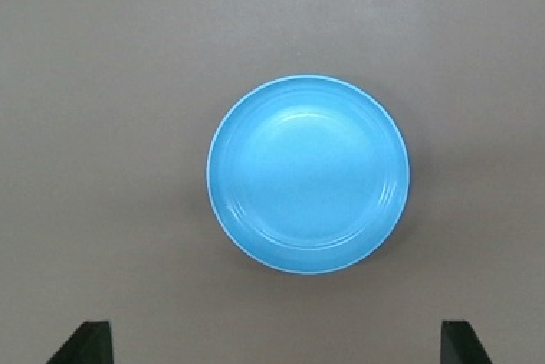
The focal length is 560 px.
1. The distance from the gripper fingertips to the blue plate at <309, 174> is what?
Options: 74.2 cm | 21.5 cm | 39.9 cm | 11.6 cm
39.9 cm
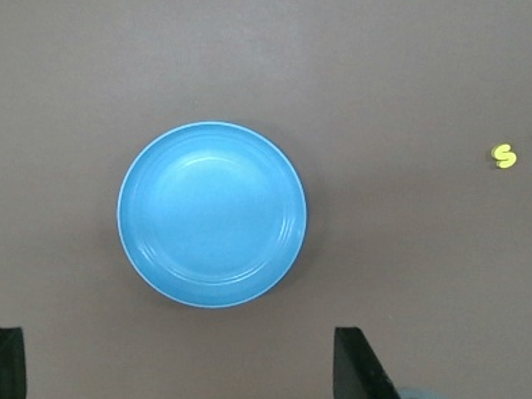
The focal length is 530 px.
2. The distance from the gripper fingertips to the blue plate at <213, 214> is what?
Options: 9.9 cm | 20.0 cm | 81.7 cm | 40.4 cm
40.4 cm
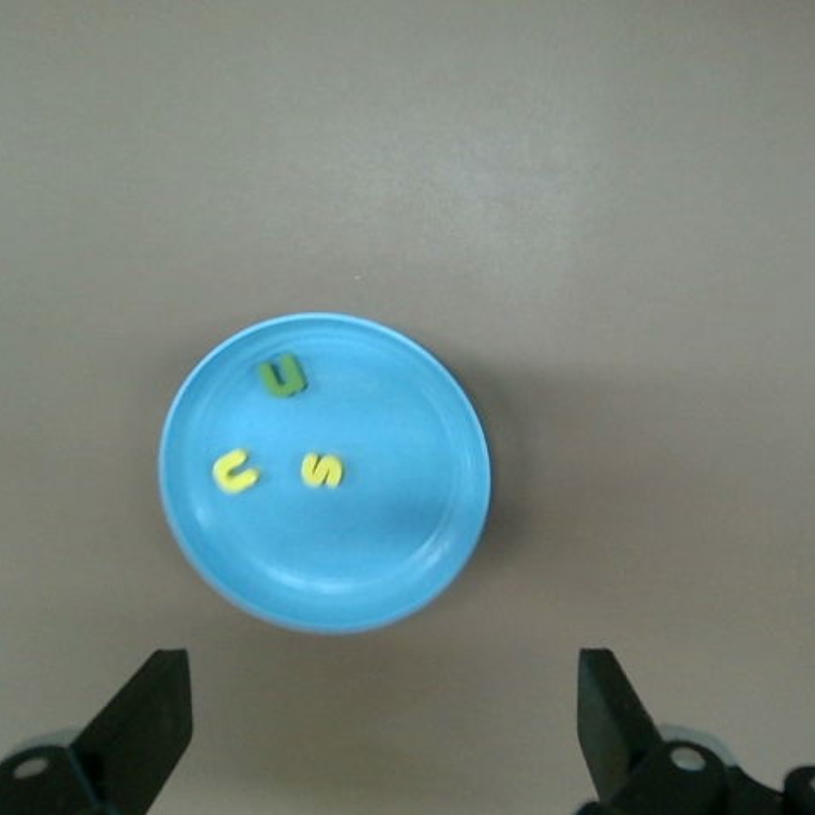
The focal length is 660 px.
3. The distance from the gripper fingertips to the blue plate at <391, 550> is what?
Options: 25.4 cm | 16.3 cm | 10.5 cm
25.4 cm
